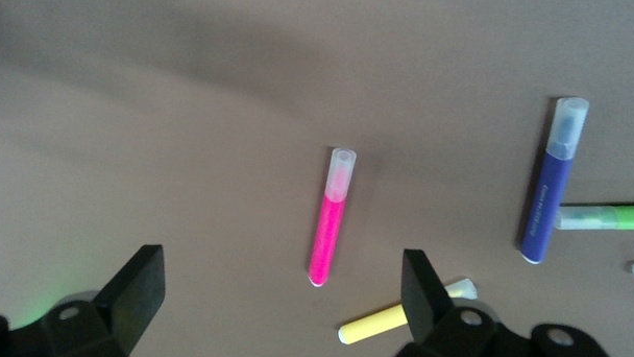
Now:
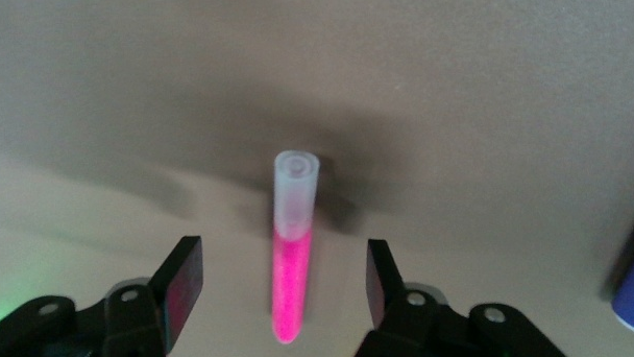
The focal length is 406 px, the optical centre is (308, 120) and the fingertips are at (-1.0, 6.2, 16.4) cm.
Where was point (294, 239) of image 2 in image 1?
[337, 201]
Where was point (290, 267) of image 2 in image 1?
[331, 222]
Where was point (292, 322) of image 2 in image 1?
[325, 267]
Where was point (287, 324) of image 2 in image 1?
[321, 269]
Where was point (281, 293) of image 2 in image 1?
[321, 243]
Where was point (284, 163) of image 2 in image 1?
[337, 153]
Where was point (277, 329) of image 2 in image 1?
[313, 274]
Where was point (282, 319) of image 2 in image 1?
[318, 266]
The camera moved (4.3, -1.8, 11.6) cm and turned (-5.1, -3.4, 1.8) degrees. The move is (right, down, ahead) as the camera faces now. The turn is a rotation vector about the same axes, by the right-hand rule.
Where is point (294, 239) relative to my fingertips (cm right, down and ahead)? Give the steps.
Same point in image 1: (337, 201)
Lens distortion: small
Without the rotation = (337, 201) rotated by (5.1, 3.4, -1.8) degrees = (363, 163)
Disparity in y = 163 − 239 = -76 px
Pixels from centre = 163 − 120 = 43 px
Depth = (focal length × move down − pixels from centre × move ahead) ÷ disparity = (406 × (-1.8) − 43 × 11.6) ÷ (-76) = (-730.8 − 498.8) ÷ (-76) = -1229.6 ÷ (-76) = 16.2 cm
Right of the camera = (x − centre x) × depth ÷ focal length = (294 − 308) × 16.2 ÷ 406 = -0.6 cm
Down from the camera = (y − centre y) × depth ÷ focal length = (239 − 120) × 16.2 ÷ 406 = 4.7 cm
Offset = (right, down, depth) − fingertips = (-0.6, 4.7, 16.2) − (-1.0, 6.2, 16.4) = (0.4, -1.5, -0.2) cm
Between the fingers? maybe
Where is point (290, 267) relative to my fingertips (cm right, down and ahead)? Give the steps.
Same point in image 1: (331, 222)
Lens distortion: small
Without the rotation = (331, 222) rotated by (5.1, 3.4, -1.8) degrees = (357, 184)
Disparity in y = 184 − 267 = -83 px
Pixels from centre = 184 − 120 = 64 px
Depth = (focal length × move down − pixels from centre × move ahead) ÷ disparity = (406 × (-1.8) − 64 × 11.6) ÷ (-83) = (-730.8 − 742.4) ÷ (-83) = -1473.2 ÷ (-83) = 17.7 cm
Right of the camera = (x − centre x) × depth ÷ focal length = (290 − 308) × 17.7 ÷ 406 = -0.8 cm
Down from the camera = (y − centre y) × depth ÷ focal length = (267 − 120) × 17.7 ÷ 406 = 6.4 cm
Offset = (right, down, depth) − fingertips = (-0.8, 6.4, 17.7) − (-1.0, 6.2, 16.4) = (0.2, 0.2, 1.3) cm
Between the fingers? maybe
